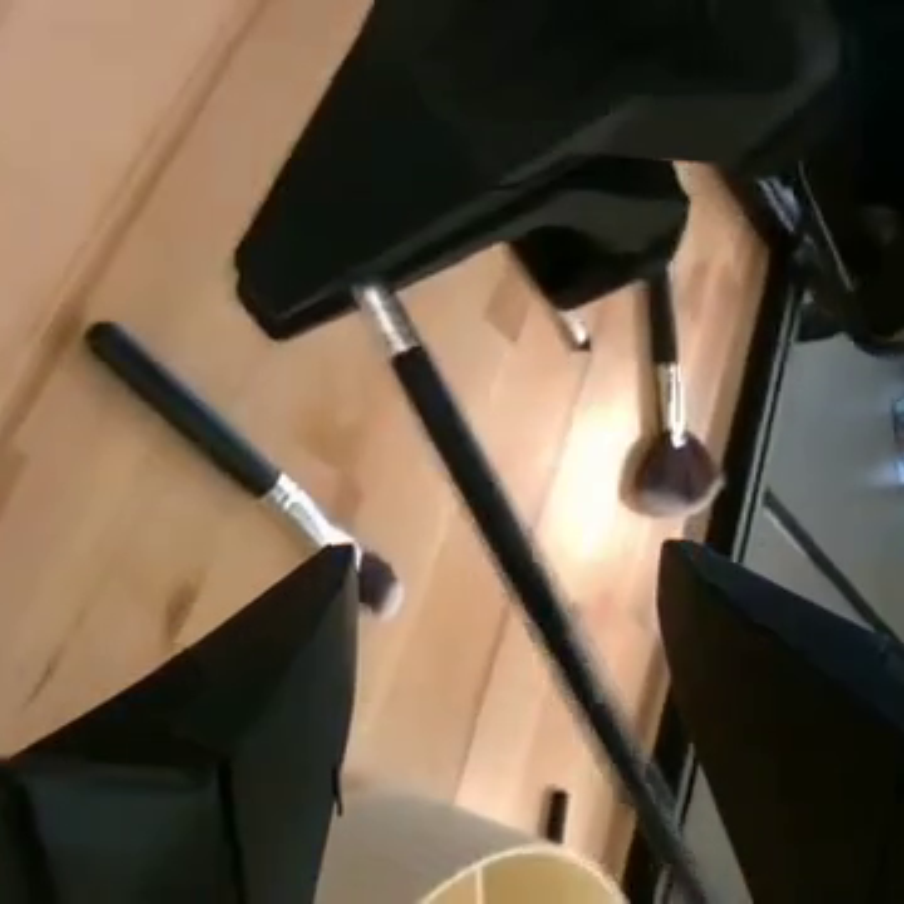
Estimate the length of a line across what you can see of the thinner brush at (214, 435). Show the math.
Physical span ≈ 14.4 cm
Endpoints: (95, 324), (397, 604)
Apparent span = √((397 − 95)² + (604 − 324)²) = 412 px
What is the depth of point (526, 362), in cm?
37.3
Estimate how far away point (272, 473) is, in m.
0.270
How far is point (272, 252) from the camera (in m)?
0.114
